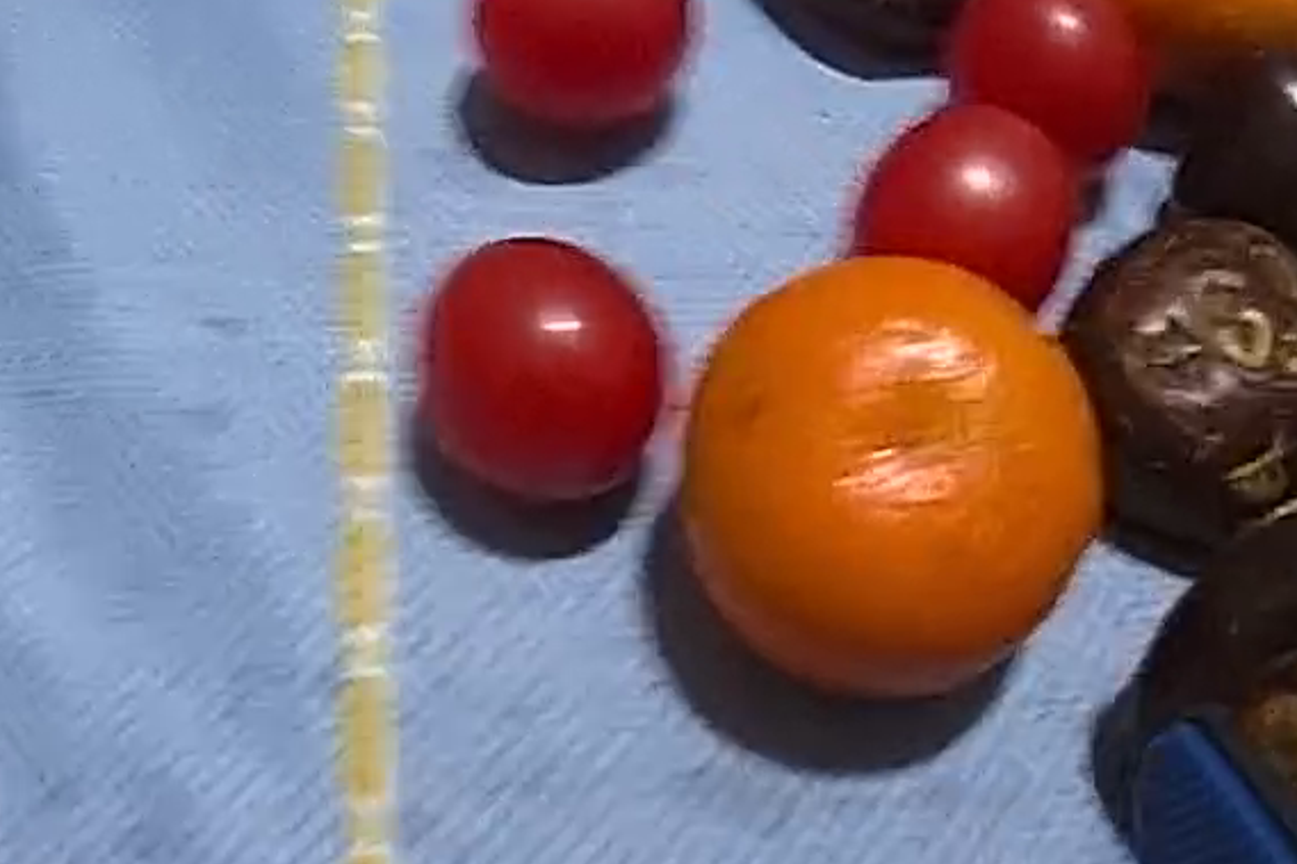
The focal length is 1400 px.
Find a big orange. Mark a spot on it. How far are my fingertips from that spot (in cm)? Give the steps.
Where the fingertips would meet: pixel (557, 703), depth ≈ 13.1 cm
Big orange: pixel (892, 445), depth ≈ 13.1 cm
Forward = object depth - fingertip depth = 13.1 - 13.1 = 0.0 cm
Right of the fingertips ≈ 3.2 cm
Down from the fingertips ≈ -2.5 cm
Distance = √(forward² + right² + down²) = √(0.0² + 3.2² + (-2.5)²) = 4.1 cm
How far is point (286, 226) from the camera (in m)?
0.19
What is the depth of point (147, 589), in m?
0.16
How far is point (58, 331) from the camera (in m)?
0.18
